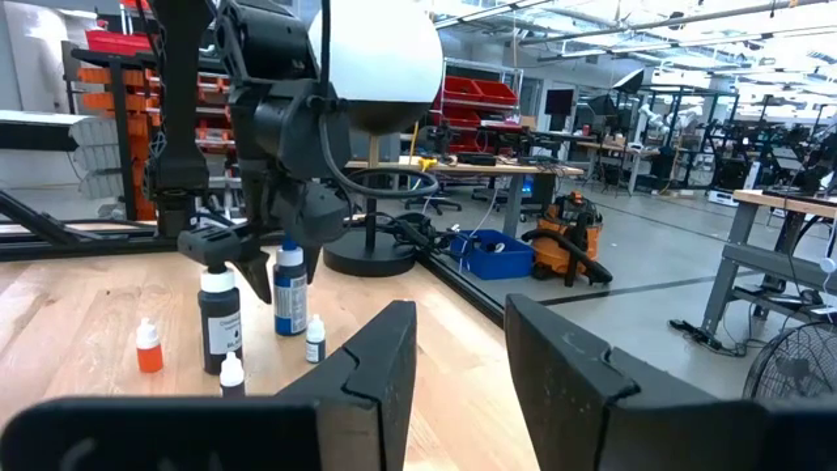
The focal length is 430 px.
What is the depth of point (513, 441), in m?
0.340
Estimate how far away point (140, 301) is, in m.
0.511
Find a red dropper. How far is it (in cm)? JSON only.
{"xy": [148, 346], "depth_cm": 38.1}
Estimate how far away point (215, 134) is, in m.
2.309
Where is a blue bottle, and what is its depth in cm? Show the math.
Location: (290, 298)
Endpoints: (273, 287), (306, 287)
Span in pixels = 306 - 273 = 33 px
True span ≈ 3.4 cm
Depth = focal length * true span / span in pixels = 430 * 3.4 / 33 = 44.3 cm
